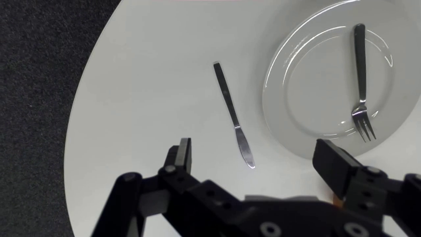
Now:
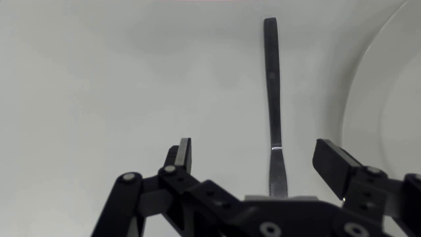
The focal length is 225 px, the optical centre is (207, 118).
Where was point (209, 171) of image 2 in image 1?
[205, 147]
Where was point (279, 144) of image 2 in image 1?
[238, 125]
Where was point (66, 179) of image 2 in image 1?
[134, 167]
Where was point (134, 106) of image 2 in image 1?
[158, 125]
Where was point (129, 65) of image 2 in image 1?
[150, 105]
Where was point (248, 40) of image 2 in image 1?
[208, 77]
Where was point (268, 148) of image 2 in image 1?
[233, 128]
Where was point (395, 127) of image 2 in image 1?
[296, 102]
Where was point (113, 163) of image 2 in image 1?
[156, 154]
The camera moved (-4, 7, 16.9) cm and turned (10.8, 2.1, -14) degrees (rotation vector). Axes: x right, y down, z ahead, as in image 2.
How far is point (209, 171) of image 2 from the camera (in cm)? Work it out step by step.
Match in image 1: (205, 147)
Lens distortion: small
Without the rotation = (205, 147) rotated by (-10.8, -2.1, 14) degrees = (184, 189)
Parallax in x = 184 - 209 = -25 px
Pixels from centre = 184 - 207 = -23 px
Depth = (focal length * move right - pixels from centre * move ahead) / parallax = (225 * (-4) - (-23) * 16.9) / (-25) = (-900 - (-388.7)) / (-25) = -511.3 / (-25) = 20.5 cm
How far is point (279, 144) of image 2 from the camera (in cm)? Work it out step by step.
Match in image 1: (238, 125)
Lens distortion: small
Without the rotation = (238, 125) rotated by (-10.8, -2.1, 14) degrees = (222, 174)
Parallax in x = 222 - 279 = -57 px
Pixels from centre = 222 - 207 = 15 px
Depth = (focal length * move right - pixels from centre * move ahead) / parallax = (225 * (-4) - 15 * 16.9) / (-57) = (-900 - 253.5) / (-57) = -1153.5 / (-57) = 20.2 cm
